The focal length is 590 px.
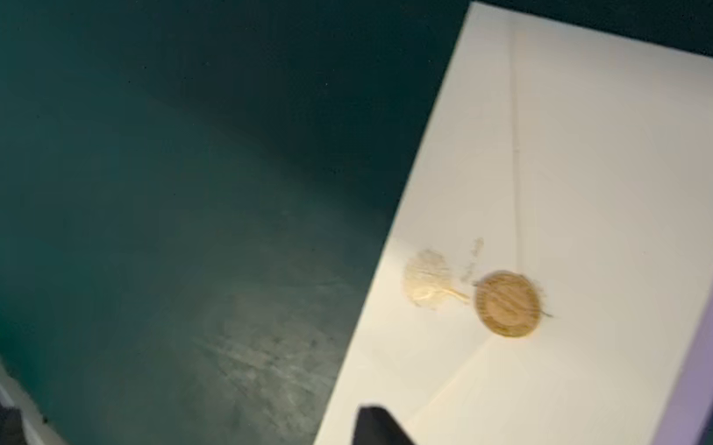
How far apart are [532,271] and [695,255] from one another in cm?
5.4

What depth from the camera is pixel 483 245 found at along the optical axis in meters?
0.294

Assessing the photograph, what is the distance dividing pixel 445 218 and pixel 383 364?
2.78 inches

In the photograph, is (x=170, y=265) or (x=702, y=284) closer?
(x=702, y=284)

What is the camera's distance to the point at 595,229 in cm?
28.2

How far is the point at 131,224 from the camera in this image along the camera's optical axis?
36.4cm

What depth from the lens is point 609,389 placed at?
0.924ft

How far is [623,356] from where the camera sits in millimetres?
280

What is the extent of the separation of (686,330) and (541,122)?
0.283 ft

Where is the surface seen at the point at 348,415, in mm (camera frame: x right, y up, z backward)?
(-8, -85, -315)

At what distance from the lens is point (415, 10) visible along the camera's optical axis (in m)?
0.304

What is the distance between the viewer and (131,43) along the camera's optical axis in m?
0.366

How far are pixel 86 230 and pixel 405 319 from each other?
0.215 metres

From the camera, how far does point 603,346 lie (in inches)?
11.08

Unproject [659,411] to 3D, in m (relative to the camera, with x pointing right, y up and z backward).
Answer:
(0.104, -0.061, -0.277)

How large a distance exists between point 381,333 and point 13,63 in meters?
0.336

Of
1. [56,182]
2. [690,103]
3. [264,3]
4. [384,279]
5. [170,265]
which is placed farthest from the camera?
[56,182]

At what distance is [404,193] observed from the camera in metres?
0.307

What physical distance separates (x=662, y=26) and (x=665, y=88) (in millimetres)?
24

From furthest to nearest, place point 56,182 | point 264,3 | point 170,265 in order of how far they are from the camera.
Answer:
1. point 56,182
2. point 170,265
3. point 264,3

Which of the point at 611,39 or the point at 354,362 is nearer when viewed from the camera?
the point at 611,39

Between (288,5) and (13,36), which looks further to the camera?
(13,36)

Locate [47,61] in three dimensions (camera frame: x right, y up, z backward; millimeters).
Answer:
(-230, 111, -396)
